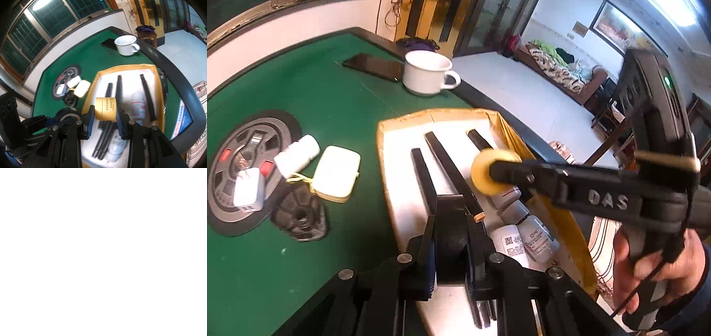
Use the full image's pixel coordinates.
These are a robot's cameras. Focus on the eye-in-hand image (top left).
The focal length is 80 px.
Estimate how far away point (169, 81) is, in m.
0.176
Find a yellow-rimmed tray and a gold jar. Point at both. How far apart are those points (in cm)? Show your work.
Yellow-rimmed tray: at (158, 82), depth: about 15.6 cm
Gold jar: at (105, 109), depth: about 11.4 cm
Offset across the image: about 13.4 cm
Depth offset = 15.6 - 11.4 = 4.2 cm
Distance = sqrt(offset across the image^2 + depth offset^2) = sqrt(13.4^2 + 4.2^2) = 14.0 cm
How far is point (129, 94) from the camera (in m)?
0.203
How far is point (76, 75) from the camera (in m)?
0.362
